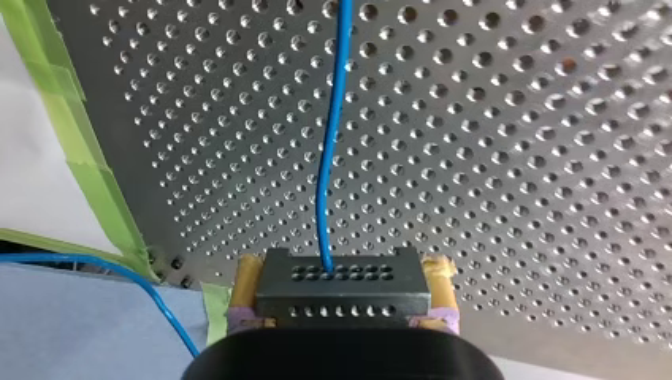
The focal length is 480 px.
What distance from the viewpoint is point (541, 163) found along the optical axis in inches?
11.06

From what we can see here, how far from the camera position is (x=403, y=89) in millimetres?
273

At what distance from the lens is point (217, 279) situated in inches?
18.37

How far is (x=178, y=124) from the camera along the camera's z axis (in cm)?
33.7

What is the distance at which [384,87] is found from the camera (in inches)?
10.73

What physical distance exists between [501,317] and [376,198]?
15.0 centimetres

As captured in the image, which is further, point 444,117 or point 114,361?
point 114,361

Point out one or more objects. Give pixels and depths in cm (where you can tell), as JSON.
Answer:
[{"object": "blue-grey sheet", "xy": [72, 317], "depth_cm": 55.6}, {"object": "perforated desk", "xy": [515, 159], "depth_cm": 28.1}, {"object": "connector", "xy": [343, 293]}, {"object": "green tape", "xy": [87, 159], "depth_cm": 39.4}]

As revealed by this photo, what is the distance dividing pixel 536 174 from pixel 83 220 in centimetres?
40.8

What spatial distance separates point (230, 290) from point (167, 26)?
0.27m

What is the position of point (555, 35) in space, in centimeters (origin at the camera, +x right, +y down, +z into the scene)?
(10.4, -8.0, 22.9)

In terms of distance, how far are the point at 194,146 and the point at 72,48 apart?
99 mm

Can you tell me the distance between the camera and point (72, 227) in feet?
1.57

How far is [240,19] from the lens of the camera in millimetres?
268

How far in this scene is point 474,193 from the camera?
309mm

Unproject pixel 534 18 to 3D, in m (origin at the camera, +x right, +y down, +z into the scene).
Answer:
(0.093, -0.087, 0.226)

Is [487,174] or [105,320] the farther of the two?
[105,320]

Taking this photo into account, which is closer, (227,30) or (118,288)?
(227,30)
